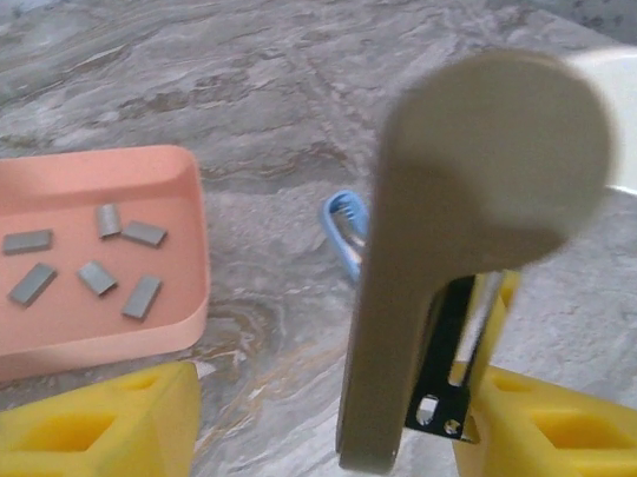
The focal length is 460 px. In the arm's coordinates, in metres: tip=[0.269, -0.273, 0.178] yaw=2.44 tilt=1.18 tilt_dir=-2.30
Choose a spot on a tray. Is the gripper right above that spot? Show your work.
Tray: pixel (201, 231)
Going straight down, the gripper lands at: (322, 387)
Error right in the image ≈ -0.063 m
Error up in the image ≈ 0.139 m
Image right, in the arm's axes = (cos(yaw), sin(yaw)) = (cos(2.44), sin(2.44)) = (-0.764, 0.645)
Image up, in the arm's axes = (-sin(yaw), cos(yaw)) = (-0.645, -0.764)
Move = error right × image right + error up × image up = -0.063 × (-0.764, 0.645) + 0.139 × (-0.645, -0.764) = (-0.042, -0.147) m
Target = tip + move = (0.269, -0.273) + (-0.042, -0.147) = (0.227, -0.420) m
Distance to move = √((-0.042)² + (-0.147)²) = 0.153 m
Lined up (within 0.02 m)? 0.153 ≥ 0.02, so no
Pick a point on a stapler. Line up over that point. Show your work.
Stapler: pixel (470, 201)
Going straight down, the gripper lands at: (322, 387)
Error right in the image ≈ 0.013 m
Error up in the image ≈ -0.001 m
Image right, in the arm's axes = (cos(yaw), sin(yaw)) = (cos(2.44), sin(2.44)) = (-0.764, 0.645)
Image up, in the arm's axes = (-sin(yaw), cos(yaw)) = (-0.645, -0.764)
Move = error right × image right + error up × image up = 0.013 × (-0.764, 0.645) + (-0.001) × (-0.645, -0.764) = (-0.009, 0.009) m
Target = tip + move = (0.269, -0.273) + (-0.009, 0.009) = (0.260, -0.264) m
Distance to move = √((-0.009)² + 0.009²) = 0.013 m
Lined up to begin with (within 0.02 m)? 0.013 < 0.02, so yes
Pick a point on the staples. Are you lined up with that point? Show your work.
Staples: pixel (87, 277)
Going straight down, the gripper lands at: (322, 387)
Error right in the image ≈ -0.131 m
Error up in the image ≈ 0.120 m
Image right, in the arm's axes = (cos(yaw), sin(yaw)) = (cos(2.44), sin(2.44)) = (-0.764, 0.645)
Image up, in the arm's axes = (-sin(yaw), cos(yaw)) = (-0.645, -0.764)
Move = error right × image right + error up × image up = -0.131 × (-0.764, 0.645) + 0.120 × (-0.645, -0.764) = (0.023, -0.176) m
Target = tip + move = (0.269, -0.273) + (0.023, -0.176) = (0.292, -0.449) m
Distance to move = √(0.023² + (-0.176)²) = 0.177 m
Lined up (within 0.02 m)? 0.177 ≥ 0.02, so no
